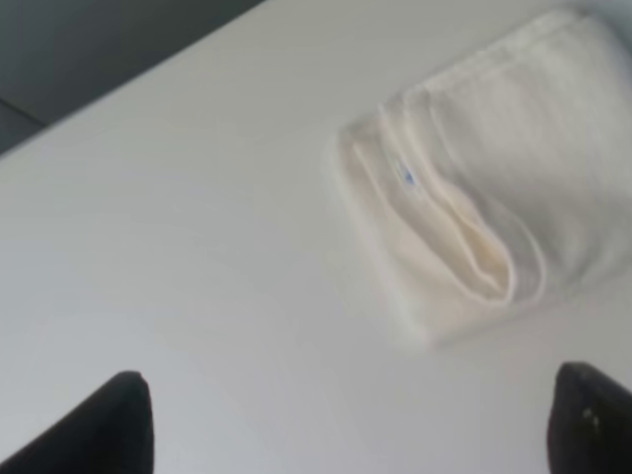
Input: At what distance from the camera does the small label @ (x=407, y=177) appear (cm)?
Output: Approx. 42.3 cm
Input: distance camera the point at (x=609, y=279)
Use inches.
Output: Approx. 16.7 in
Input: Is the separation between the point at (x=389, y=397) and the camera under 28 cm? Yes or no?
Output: No
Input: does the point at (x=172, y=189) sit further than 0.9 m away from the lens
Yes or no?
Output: No
